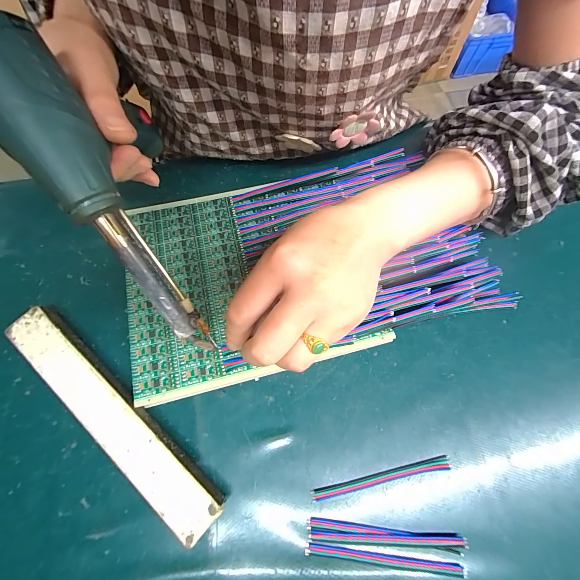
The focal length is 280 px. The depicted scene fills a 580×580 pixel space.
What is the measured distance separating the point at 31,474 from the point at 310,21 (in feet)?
1.081

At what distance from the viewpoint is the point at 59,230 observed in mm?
254

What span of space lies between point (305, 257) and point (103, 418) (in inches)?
6.78

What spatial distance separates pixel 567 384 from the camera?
213mm

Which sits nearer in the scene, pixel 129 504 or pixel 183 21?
pixel 183 21

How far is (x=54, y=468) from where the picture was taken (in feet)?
0.632

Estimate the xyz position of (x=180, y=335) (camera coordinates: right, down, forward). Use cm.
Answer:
(-6.9, 2.8, 17.5)

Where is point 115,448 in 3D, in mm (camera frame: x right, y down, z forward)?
(-113, 103, 182)

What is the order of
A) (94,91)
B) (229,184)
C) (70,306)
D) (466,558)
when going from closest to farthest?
1. (94,91)
2. (466,558)
3. (70,306)
4. (229,184)

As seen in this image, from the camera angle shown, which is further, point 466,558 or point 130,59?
point 130,59

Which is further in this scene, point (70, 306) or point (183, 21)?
point (70, 306)

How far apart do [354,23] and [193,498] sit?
0.287 meters

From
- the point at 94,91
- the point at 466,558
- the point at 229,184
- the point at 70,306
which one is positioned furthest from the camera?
the point at 229,184

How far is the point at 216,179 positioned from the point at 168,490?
258 millimetres

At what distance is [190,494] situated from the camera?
0.174 m

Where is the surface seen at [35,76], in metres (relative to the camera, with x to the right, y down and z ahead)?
(-0.115, -0.096, 0.126)

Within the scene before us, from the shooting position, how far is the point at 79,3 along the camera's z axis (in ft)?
0.617

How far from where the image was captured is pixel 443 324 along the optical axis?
0.230 meters

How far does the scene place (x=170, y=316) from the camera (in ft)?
0.562

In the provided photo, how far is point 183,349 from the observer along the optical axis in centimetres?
20.9

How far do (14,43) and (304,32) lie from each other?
0.135m

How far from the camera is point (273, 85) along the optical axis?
0.180 metres

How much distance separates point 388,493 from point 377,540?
2.8 centimetres
